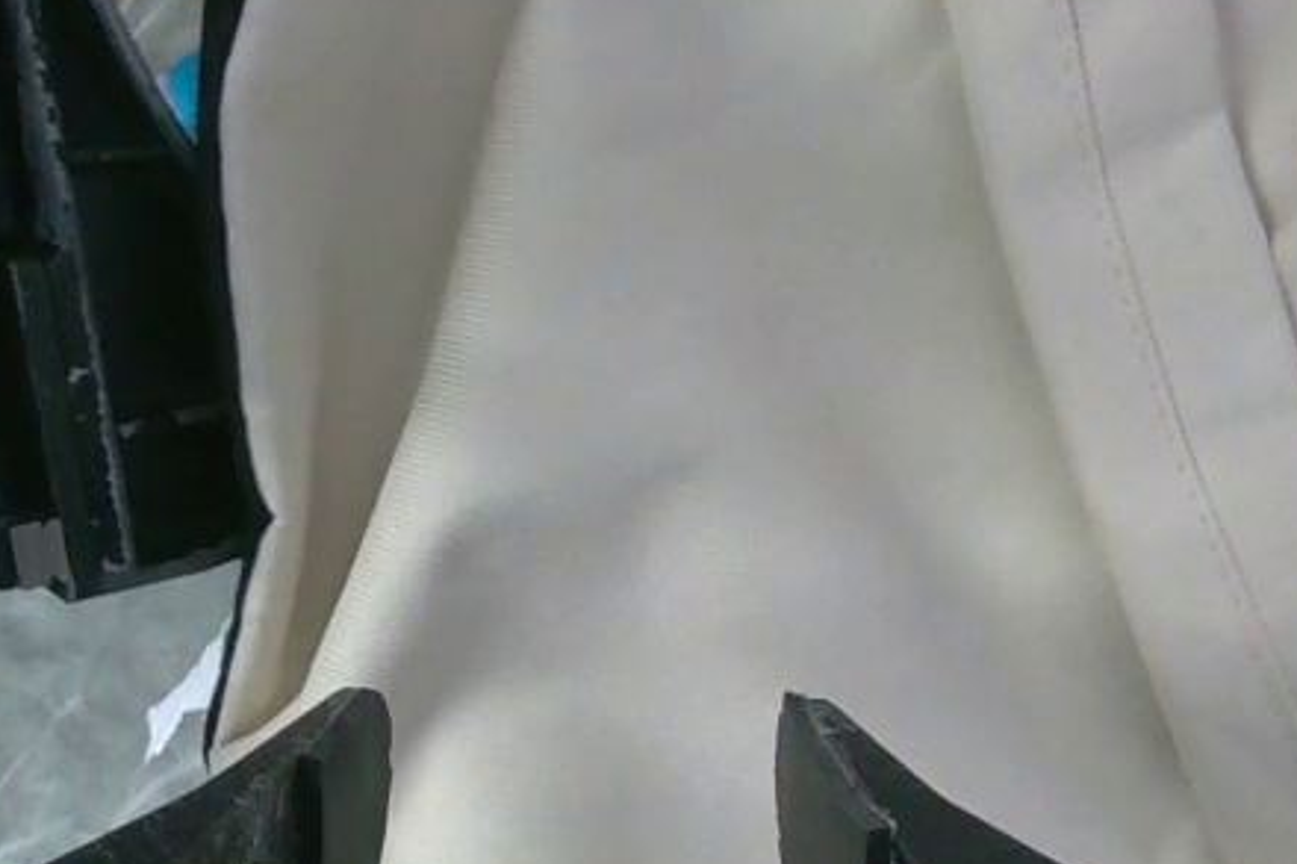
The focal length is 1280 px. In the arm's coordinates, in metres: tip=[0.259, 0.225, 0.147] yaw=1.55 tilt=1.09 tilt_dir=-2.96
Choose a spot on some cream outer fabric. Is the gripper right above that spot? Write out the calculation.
Cream outer fabric: pixel (776, 370)
Going straight down, the gripper lands at: (716, 747)
Gap right in the picture ~ 0.012 m
Gap up in the picture ~ 0.059 m
Picture right, in the arm's axes = (cos(yaw), sin(yaw)) = (cos(1.55), sin(1.55)) = (0.021, 1.000)
Picture up, in the arm's axes = (-sin(yaw), cos(yaw)) = (-1.000, 0.021)
Move = gap right * picture right + gap up * picture up = 0.012 * (0.021, 1.000) + 0.059 * (-1.000, 0.021) = (-0.059, 0.013) m
New position = tip + move = (0.259, 0.225) + (-0.059, 0.013) = (0.200, 0.238) m
Length of the move = sqrt((-0.059)**2 + 0.013**2) = 0.060 m
Lined up (within 0.02 m)? 0.060 >= 0.02, so no
